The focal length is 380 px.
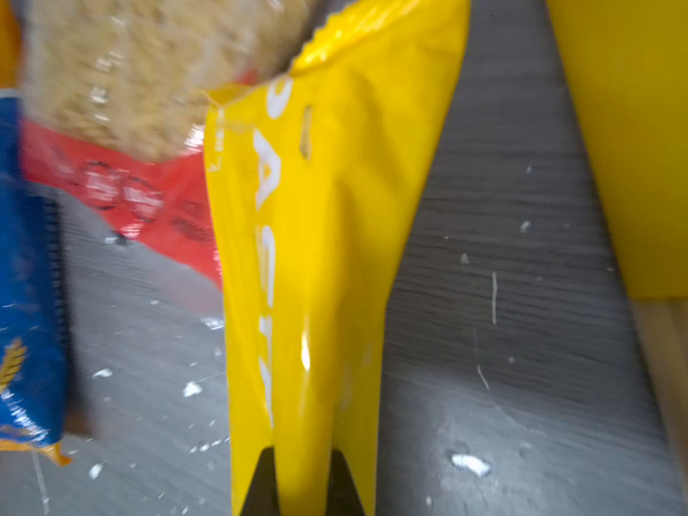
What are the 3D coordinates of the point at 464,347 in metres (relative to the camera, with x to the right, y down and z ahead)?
(0.042, 0.030, 0.141)

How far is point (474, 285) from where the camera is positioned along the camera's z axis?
0.139 meters

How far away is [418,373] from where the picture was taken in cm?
14.9

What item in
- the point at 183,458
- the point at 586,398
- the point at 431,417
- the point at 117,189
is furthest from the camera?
the point at 183,458

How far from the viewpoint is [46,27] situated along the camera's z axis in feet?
0.575

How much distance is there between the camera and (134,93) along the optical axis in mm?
162

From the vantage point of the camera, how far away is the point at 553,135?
0.126 meters

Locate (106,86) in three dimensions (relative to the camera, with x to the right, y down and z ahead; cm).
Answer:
(-10.9, -7.4, 16.7)

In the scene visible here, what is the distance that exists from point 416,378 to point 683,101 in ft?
0.355

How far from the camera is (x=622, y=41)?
0.349 ft

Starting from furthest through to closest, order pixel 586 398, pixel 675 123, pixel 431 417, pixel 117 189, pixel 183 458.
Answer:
pixel 183 458 > pixel 117 189 > pixel 431 417 > pixel 586 398 > pixel 675 123

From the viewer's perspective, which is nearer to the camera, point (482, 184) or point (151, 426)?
point (482, 184)

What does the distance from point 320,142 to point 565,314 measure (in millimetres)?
100

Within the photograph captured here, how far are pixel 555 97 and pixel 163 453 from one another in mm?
242

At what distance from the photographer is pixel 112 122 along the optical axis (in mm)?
169

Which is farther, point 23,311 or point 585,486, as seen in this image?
point 23,311

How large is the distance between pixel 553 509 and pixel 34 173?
28.7cm

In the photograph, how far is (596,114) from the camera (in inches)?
4.41

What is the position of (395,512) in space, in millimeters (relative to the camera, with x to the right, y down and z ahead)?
(19, 93, 155)

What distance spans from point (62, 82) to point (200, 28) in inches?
3.42

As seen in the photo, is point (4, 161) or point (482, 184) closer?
point (482, 184)

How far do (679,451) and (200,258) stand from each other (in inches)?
6.75

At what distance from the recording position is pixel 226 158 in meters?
0.100
